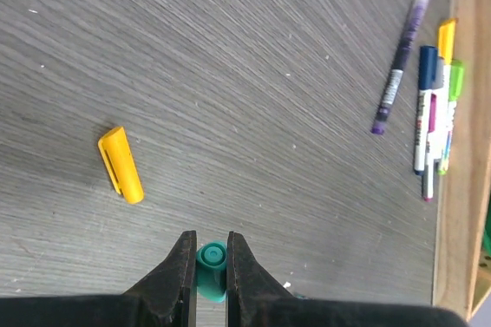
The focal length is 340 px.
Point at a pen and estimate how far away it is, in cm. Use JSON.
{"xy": [428, 52], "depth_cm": 32.0}
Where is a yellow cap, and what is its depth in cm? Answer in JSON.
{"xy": [448, 27], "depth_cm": 32.3}
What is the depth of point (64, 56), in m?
0.16
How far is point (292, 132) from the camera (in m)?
0.26
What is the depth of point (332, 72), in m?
0.26
